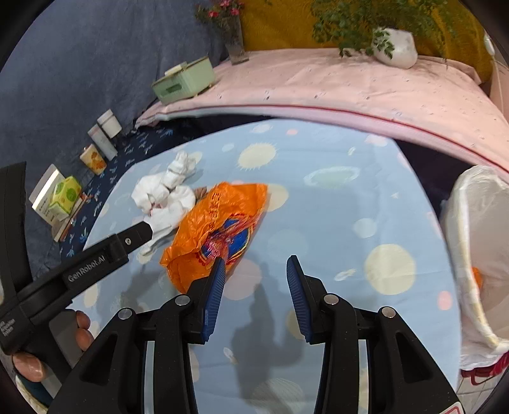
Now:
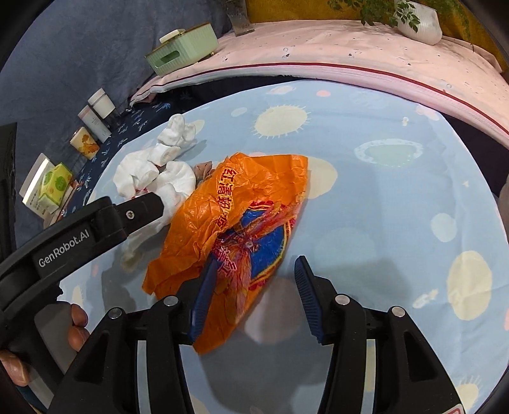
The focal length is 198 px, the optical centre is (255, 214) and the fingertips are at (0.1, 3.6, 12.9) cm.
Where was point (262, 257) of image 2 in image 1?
[235, 246]
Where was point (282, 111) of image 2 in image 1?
[258, 148]
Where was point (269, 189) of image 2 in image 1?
[242, 205]
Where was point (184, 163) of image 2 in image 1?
[187, 187]
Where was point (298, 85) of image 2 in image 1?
[274, 124]
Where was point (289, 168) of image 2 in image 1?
[254, 192]
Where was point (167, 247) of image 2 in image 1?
[176, 241]
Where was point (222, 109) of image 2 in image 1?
[215, 143]
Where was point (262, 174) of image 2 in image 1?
[238, 196]
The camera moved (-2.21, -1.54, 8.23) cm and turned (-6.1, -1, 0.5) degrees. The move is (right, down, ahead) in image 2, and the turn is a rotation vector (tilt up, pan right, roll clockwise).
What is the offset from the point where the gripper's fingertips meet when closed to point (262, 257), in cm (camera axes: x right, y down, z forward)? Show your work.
Match in image 1: (235, 246)
Lens distortion: small
With the camera's turn undone = (235, 246) rotated by (6.1, 1, -0.5) degrees = (239, 225)
Shift in y = 225 - 257 = -32 px
Pixels from centre = 225 - 214 = 11 px
Depth = (focal length * move down - pixels from centre * move ahead) / shift = (198 * (-1.54) - 11 * 8.23) / (-32) = (-304.92 - 90.53) / (-32) = -395.45 / (-32) = 12.4 cm
Right of the camera = (x - centre x) * depth / focal length = (262 - 255) * 12.4 / 198 = 0.4 cm
Down from the camera = (y - centre y) * depth / focal length = (257 - 214) * 12.4 / 198 = 2.7 cm
From the fingertips = (right, down, depth) - fingertips = (0.4, 2.7, 12.4) - (0.1, 3.6, 12.9) = (0.3, -0.9, -0.5) cm
Would the fingertips close on that exact spot? maybe
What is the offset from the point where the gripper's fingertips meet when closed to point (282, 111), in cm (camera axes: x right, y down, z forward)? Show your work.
Match in image 1: (258, 148)
Lens distortion: too large to triangulate
Depth by eye ≈ 21.4 cm
Right of the camera ≈ 3.1 cm
Down from the camera ≈ -12.4 cm
From the fingertips = (right, down, depth) - fingertips = (3.1, -12.4, 21.4) - (0.1, 3.6, 12.9) = (3.0, -16.0, 8.5) cm
Would the fingertips close on that exact spot? no
